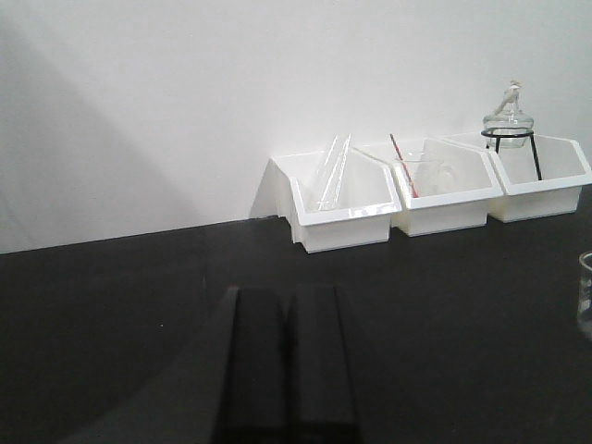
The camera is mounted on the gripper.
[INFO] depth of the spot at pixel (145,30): 73.2 cm
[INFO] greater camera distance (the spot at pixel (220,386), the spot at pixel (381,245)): The spot at pixel (381,245)
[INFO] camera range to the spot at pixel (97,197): 78.3 cm
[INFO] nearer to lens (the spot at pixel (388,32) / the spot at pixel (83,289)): The spot at pixel (83,289)
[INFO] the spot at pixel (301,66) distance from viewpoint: 79.5 cm
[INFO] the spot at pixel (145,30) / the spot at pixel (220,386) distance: 75.4 cm
